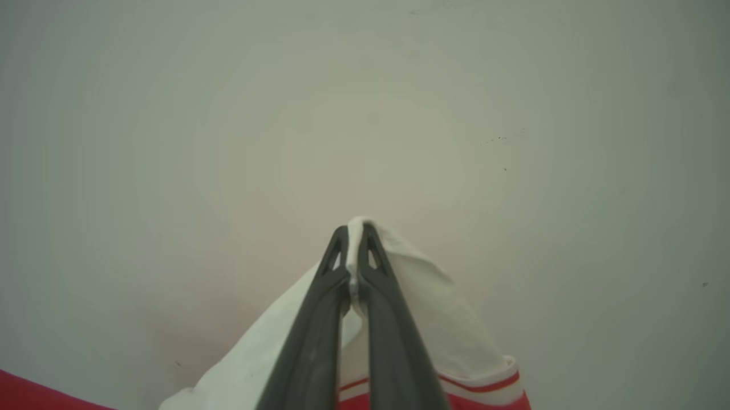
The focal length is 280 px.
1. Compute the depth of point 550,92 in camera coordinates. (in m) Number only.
0.274
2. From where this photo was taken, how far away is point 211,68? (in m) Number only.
0.309
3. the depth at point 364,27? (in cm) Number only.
28.4
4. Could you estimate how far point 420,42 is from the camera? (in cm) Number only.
27.8
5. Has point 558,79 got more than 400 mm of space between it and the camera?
no
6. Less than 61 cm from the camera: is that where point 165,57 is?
yes
